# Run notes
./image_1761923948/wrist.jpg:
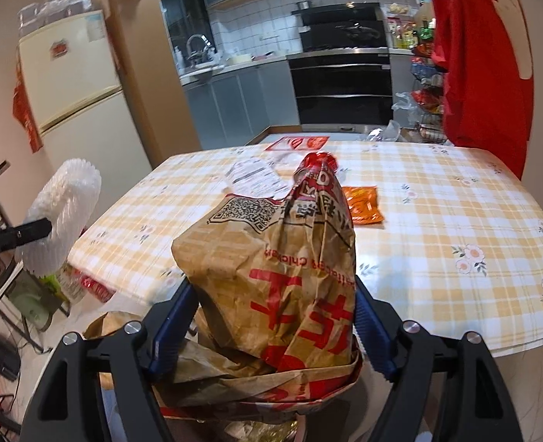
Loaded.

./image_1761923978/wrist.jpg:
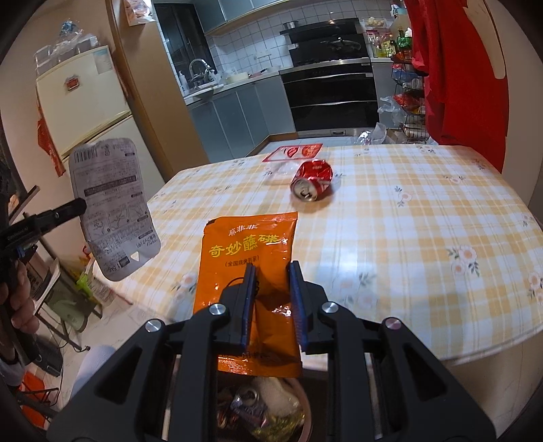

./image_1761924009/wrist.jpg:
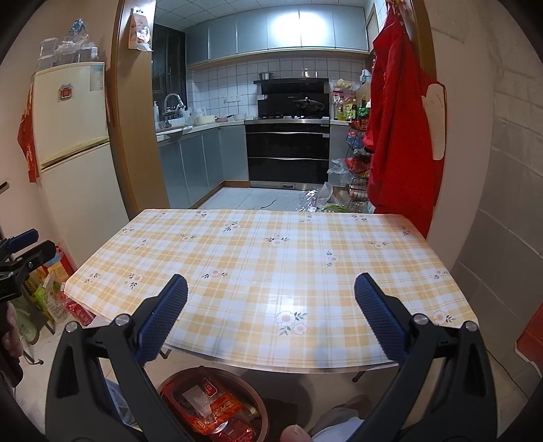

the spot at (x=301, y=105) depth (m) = 1.99
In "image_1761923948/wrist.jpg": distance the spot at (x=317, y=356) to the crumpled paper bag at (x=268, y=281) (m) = 0.04
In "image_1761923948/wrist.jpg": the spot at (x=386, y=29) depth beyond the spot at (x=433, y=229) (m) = 1.19
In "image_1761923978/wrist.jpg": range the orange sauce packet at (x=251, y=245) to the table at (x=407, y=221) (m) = 0.31
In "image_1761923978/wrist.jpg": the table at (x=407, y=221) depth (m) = 0.31
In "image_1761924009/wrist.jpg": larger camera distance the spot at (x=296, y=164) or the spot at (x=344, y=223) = spot at (x=296, y=164)
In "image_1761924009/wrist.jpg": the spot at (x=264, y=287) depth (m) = 0.48
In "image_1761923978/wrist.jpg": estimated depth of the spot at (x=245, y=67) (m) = 2.30
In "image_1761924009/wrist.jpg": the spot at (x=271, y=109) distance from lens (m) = 2.36
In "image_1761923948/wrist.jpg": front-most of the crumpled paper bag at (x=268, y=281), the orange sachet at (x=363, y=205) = crumpled paper bag
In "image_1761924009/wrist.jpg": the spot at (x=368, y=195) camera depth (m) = 1.07
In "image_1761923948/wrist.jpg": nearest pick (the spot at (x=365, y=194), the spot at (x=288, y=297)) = spot at (x=288, y=297)
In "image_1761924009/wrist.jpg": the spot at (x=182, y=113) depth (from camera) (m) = 2.37
